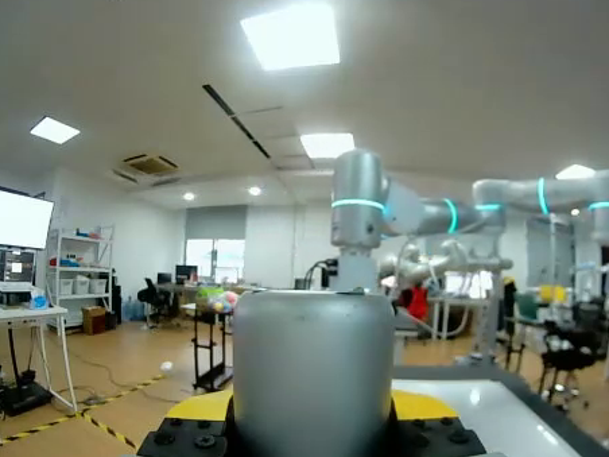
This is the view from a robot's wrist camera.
The spot at 139,85 is at a depth of 6.7ft.
The estimated depth of the spot at 244,254 from the camera is 17.2ft.
The spot at 143,123 is at a depth of 8.9ft.
From the camera's viewpoint, the closer of the spot at 421,216 and the spot at 247,131 is the spot at 421,216.
